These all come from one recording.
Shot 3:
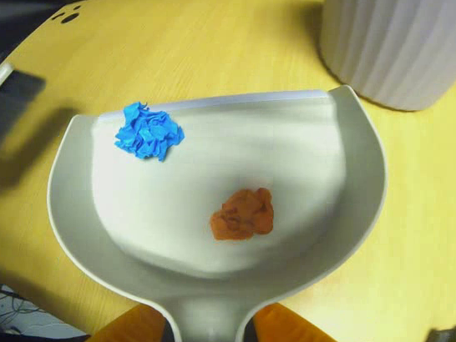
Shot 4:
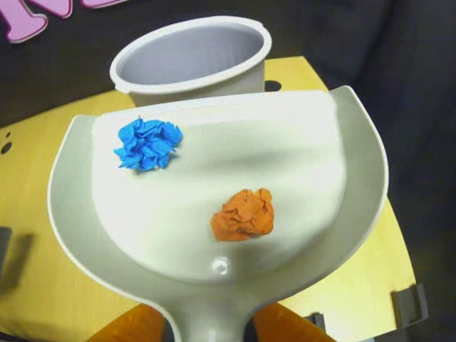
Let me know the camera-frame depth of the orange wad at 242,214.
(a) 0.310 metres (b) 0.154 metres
(b) 0.154 metres
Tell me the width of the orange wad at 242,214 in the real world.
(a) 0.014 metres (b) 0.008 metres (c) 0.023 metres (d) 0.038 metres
(d) 0.038 metres
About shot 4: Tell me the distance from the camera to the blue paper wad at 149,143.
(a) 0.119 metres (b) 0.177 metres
(b) 0.177 metres
